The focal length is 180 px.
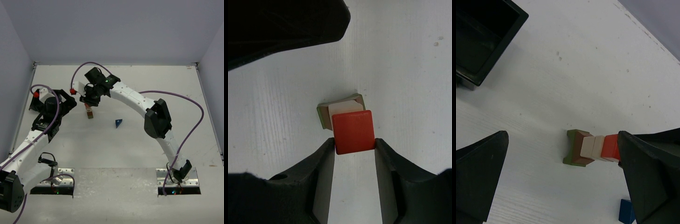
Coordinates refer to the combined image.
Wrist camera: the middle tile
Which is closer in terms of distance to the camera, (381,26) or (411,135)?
(381,26)

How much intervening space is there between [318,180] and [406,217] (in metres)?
0.037

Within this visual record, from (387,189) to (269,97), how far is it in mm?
214

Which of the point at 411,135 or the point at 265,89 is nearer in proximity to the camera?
the point at 265,89

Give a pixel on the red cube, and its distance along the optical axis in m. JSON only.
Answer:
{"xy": [353, 130], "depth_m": 0.138}

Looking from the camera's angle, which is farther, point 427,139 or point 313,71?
point 427,139

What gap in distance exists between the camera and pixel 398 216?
6.6 centimetres

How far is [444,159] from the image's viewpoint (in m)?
0.286

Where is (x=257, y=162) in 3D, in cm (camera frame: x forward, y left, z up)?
(26.8, 11.6, -7.1)

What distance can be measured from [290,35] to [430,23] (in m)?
0.258

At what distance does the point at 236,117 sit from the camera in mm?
257

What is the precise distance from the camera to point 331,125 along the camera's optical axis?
8.49 inches

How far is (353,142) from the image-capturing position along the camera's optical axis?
0.456 ft

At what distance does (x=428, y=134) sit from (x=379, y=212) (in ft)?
0.498

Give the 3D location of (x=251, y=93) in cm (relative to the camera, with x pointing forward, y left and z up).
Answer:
(25.3, 11.5, 2.5)

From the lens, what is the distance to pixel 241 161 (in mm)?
267

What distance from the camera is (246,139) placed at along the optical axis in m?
0.262

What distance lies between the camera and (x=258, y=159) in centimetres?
26.8
